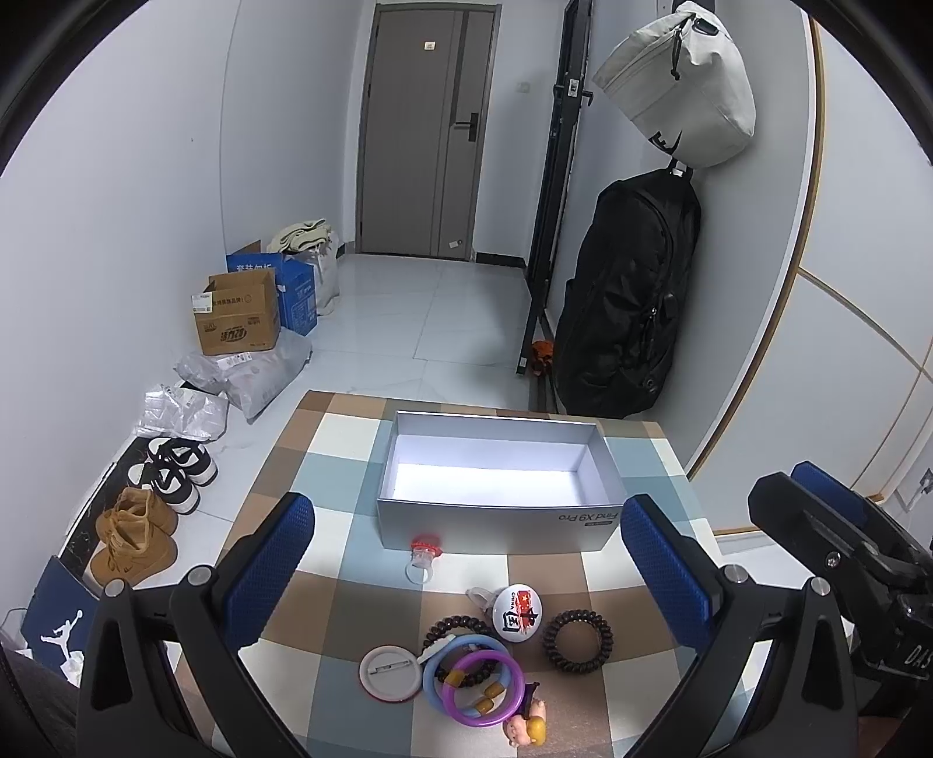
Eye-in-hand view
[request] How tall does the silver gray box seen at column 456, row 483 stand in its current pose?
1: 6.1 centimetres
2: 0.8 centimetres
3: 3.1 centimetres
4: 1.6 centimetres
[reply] 1
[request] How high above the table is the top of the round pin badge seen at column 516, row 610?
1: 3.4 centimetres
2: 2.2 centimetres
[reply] 2
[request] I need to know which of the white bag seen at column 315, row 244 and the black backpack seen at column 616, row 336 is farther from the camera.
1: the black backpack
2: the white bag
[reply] 2
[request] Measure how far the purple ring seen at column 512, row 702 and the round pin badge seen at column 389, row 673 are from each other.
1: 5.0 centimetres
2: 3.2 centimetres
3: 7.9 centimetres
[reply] 3
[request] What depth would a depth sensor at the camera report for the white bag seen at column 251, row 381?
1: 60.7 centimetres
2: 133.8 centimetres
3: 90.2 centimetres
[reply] 3
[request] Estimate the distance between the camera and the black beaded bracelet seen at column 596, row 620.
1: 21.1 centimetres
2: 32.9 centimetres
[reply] 1
